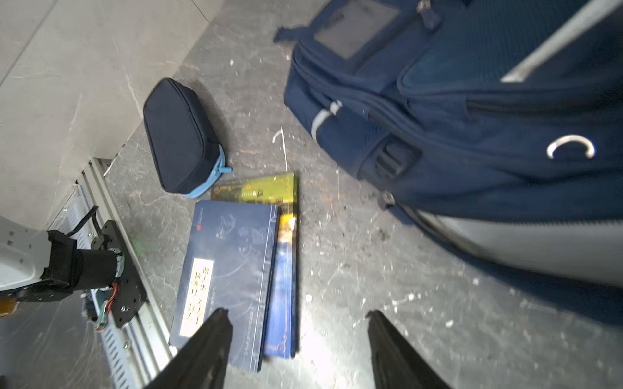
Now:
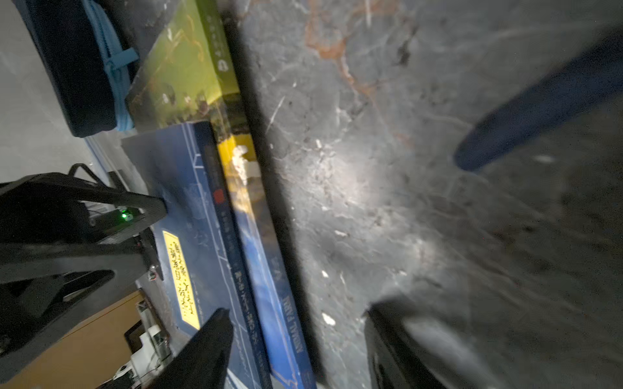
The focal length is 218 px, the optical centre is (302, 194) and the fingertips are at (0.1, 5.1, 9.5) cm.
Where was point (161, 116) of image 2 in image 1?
[244, 198]
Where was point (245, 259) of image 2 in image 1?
[276, 267]
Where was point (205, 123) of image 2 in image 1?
[279, 207]
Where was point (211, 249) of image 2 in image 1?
[259, 258]
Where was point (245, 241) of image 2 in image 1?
[278, 257]
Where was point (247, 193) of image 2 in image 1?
[291, 234]
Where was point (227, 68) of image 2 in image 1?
[294, 194]
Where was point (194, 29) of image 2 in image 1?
[288, 181]
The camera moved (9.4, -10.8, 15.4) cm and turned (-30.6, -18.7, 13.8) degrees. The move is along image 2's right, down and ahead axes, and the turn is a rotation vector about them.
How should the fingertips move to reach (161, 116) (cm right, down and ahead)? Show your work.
Same point in image 1: (244, 198)
Lens distortion: small
With the camera's turn undone = (244, 198) rotated by (30.6, 18.7, -13.8) degrees = (302, 80)
Disparity in x = 302 - 161 = 141 px
Pixels from centre = 302 - 302 = 0 px
Depth = (focal length * move right - pixels from centre * move ahead) / disparity = (218 * 9.4 - 0 * 15.4) / 141 = (2049.2 - 0) / 141 = 2049.2 / 141 = 14.5 cm
Right of the camera ≈ -9.4 cm
Down from the camera ≈ -4.8 cm
Offset = (right, down, depth) - fingertips = (-9.4, -4.8, 14.5) - (0.1, 5.1, 9.5) = (-9.5, -9.9, 5.0) cm
Would the fingertips close on that exact spot? no
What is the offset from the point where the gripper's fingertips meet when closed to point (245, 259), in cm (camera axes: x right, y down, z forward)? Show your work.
Same point in image 1: (276, 267)
Lens distortion: small
With the camera's turn undone = (276, 267) rotated by (30.6, 18.7, -13.8) degrees = (353, 143)
Disparity in y = 143 - 259 = -116 px
Pixels from centre = 143 - 194 = -51 px
Depth = (focal length * move down - pixels from centre * move ahead) / disparity = (218 * (-10.8) - (-51) * 15.4) / (-116) = (-2354.4 - (-785.4)) / (-116) = -1569 / (-116) = 13.5 cm
Right of the camera ≈ -3.5 cm
Down from the camera ≈ 3.7 cm
Offset = (right, down, depth) - fingertips = (-3.5, 3.7, 13.5) - (0.1, 5.1, 9.5) = (-3.6, -1.4, 4.0) cm
Would the fingertips close on that exact spot? no
